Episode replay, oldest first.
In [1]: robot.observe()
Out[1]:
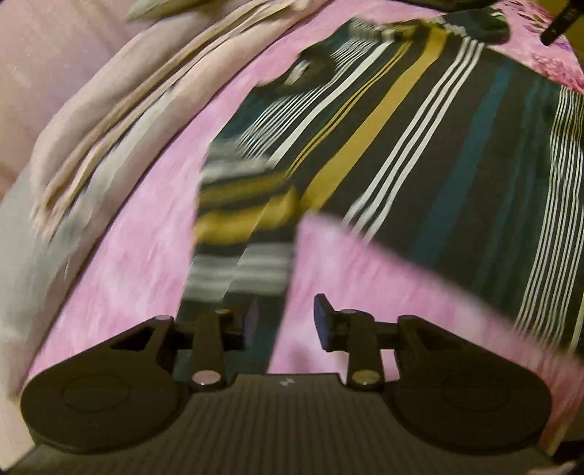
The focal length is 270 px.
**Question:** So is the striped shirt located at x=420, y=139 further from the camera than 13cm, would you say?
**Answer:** Yes.

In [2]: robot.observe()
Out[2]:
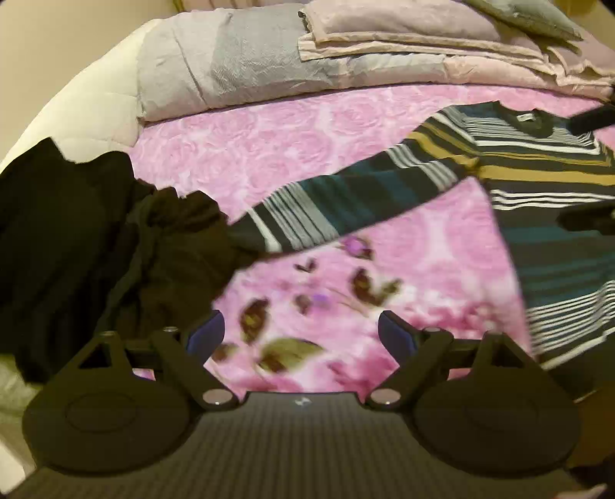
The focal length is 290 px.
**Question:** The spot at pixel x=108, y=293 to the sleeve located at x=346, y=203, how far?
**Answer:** 35.5cm.

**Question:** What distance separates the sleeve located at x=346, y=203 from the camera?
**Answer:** 39.2cm.

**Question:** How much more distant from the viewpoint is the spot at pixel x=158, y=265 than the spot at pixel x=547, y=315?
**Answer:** 11.9cm.

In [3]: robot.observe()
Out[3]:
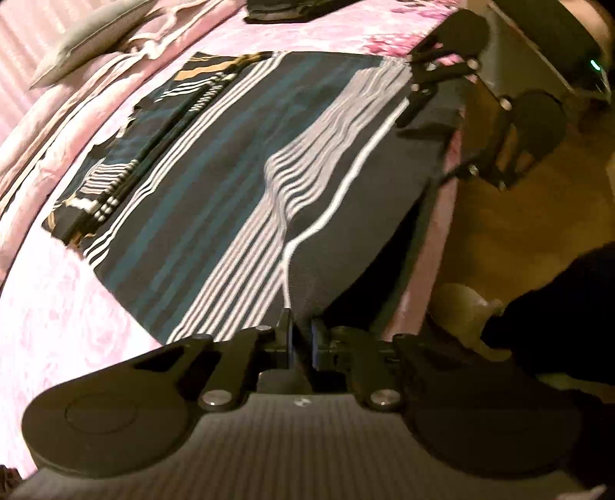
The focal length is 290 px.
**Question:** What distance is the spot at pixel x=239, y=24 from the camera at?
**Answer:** 61.3cm.

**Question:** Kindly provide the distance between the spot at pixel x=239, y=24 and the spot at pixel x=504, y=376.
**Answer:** 90.7cm.

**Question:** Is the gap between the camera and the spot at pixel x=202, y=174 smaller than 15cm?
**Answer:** No.

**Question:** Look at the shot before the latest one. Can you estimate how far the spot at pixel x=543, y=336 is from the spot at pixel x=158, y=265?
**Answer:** 53.0cm.

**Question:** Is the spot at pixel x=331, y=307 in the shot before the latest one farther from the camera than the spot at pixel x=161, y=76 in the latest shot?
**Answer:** No.

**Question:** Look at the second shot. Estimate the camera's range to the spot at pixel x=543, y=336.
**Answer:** 24.8cm.

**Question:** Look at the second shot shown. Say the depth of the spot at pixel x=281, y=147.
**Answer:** 51.6cm.

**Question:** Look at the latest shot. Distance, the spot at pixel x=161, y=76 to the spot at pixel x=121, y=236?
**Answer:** 50.1cm.

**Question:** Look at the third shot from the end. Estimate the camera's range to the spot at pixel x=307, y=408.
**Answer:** 5.1cm.

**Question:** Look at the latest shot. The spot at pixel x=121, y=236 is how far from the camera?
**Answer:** 29.5cm.

